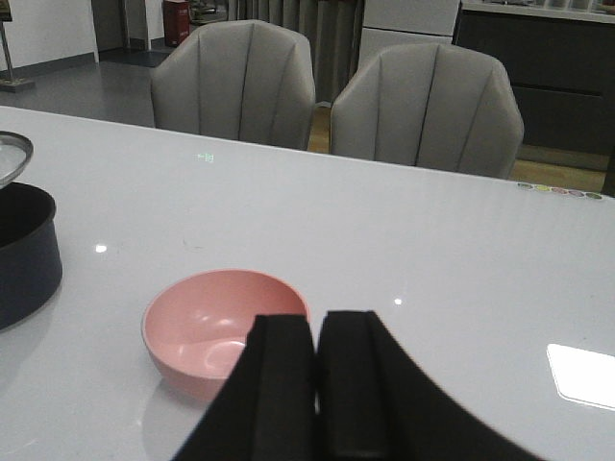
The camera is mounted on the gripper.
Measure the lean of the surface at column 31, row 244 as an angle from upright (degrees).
5
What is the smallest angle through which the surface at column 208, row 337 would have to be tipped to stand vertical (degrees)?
35
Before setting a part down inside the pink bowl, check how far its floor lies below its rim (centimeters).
4.5
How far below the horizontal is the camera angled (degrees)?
29
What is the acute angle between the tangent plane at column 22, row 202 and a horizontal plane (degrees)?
88
